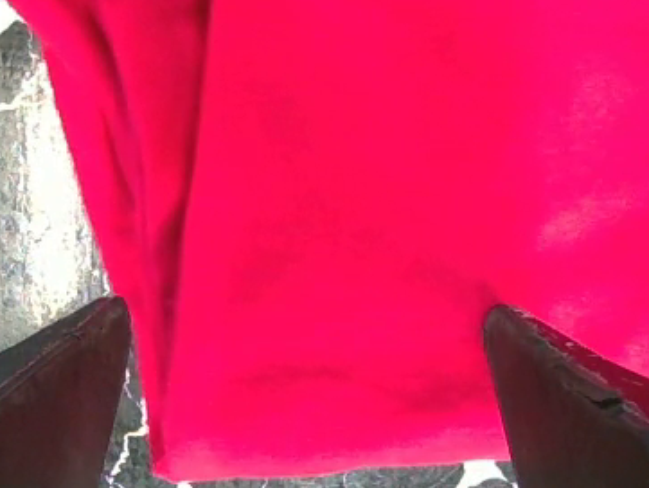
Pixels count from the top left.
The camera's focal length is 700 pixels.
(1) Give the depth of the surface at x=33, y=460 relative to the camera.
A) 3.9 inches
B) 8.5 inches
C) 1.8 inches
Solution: A)
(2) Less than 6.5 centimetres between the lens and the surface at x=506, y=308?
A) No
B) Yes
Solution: A)
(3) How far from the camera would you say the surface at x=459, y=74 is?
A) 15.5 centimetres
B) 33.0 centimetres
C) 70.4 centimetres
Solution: A)
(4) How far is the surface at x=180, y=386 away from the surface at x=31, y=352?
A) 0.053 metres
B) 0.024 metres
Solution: A)
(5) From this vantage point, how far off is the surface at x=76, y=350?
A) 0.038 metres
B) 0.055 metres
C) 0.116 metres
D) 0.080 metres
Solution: C)
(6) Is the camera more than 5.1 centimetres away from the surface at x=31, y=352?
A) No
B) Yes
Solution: B)
